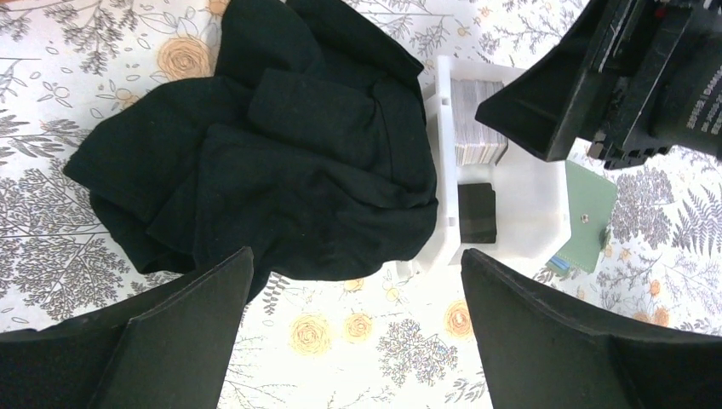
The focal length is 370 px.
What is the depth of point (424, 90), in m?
0.291
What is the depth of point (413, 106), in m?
0.263
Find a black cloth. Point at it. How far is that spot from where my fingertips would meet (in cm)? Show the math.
Where the fingertips would meet: pixel (357, 254), depth ≈ 14.9 cm
Black cloth: pixel (266, 157), depth ≈ 23.6 cm
Forward = object depth − fingertip depth = 23.6 − 14.9 = 8.7 cm
Right of the fingertips ≈ -6.0 cm
Down from the fingertips ≈ -5.2 cm
Total distance = √(forward² + right² + down²) = √(8.7² + (-6.0)² + (-5.2)²) = 11.8 cm
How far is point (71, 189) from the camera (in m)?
0.248
